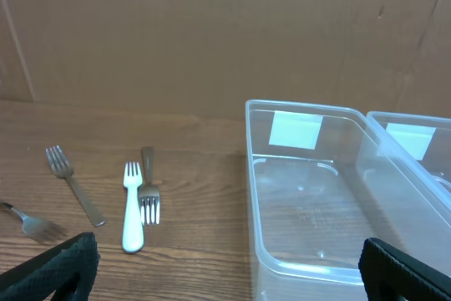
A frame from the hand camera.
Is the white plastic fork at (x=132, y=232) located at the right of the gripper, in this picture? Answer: No
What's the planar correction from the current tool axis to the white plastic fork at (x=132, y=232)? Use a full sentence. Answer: The sideways and vertical offset from the gripper's axis to the white plastic fork at (x=132, y=232) is 11 cm left and 14 cm down.
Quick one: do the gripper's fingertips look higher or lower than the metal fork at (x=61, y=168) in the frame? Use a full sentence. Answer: In the frame, the gripper's fingertips appear lower than the metal fork at (x=61, y=168).
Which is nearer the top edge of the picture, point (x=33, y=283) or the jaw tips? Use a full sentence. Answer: The jaw tips are nearer the top of the picture than point (x=33, y=283).
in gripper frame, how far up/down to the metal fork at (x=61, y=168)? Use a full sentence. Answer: The up/down offset of the metal fork at (x=61, y=168) from the tool axis, in gripper coordinates, is 12 cm down.
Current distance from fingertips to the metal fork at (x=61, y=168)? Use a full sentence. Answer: The separation between the fingertips and the metal fork at (x=61, y=168) measures 39 cm.
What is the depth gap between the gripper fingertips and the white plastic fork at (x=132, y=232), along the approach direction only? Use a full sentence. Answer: Projected onto the approach axis, the distance from the fingertips to the white plastic fork at (x=132, y=232) comes to 16 cm.
